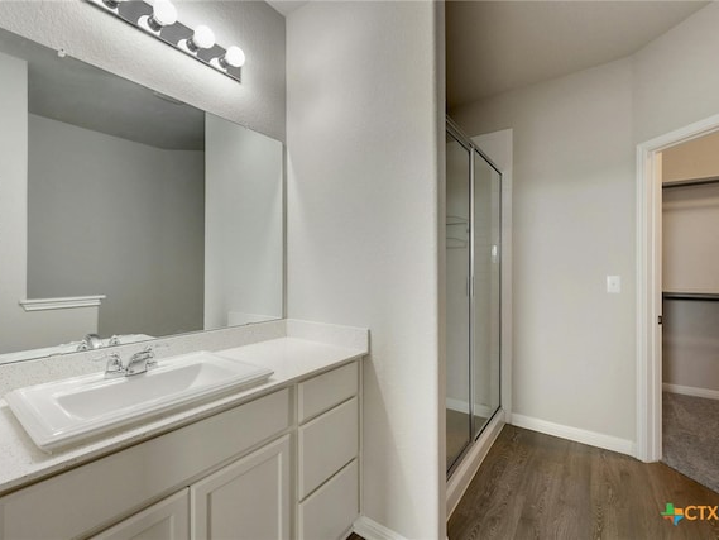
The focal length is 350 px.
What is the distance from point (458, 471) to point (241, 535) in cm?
124

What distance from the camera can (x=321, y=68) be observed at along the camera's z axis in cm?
182

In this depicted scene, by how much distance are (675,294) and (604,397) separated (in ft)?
4.56

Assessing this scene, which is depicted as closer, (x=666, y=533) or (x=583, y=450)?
(x=666, y=533)

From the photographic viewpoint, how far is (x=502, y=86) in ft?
8.70

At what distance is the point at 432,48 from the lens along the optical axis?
4.64 feet

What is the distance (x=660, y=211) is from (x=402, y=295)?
6.18ft

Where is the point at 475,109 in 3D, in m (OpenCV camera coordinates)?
(0.97, -1.33, 2.88)

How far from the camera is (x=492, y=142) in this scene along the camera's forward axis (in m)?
2.77

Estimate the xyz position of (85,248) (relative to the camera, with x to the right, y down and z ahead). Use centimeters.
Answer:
(-101, -8, 130)

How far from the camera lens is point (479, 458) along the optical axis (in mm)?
2169

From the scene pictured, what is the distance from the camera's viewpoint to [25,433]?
888mm

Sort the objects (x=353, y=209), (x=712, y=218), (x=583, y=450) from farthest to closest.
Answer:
(x=712, y=218) → (x=583, y=450) → (x=353, y=209)

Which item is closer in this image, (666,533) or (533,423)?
(666,533)

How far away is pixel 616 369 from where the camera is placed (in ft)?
7.62

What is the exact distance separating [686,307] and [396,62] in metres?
3.44

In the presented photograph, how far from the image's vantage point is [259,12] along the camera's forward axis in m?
1.86

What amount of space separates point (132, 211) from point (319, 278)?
86 cm

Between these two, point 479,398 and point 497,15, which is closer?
point 497,15

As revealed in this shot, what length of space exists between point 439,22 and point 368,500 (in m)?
2.12

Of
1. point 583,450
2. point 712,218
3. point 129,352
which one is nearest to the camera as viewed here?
point 129,352

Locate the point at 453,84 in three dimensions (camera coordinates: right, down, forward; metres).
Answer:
(0.71, -1.41, 2.63)

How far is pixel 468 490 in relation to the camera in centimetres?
193
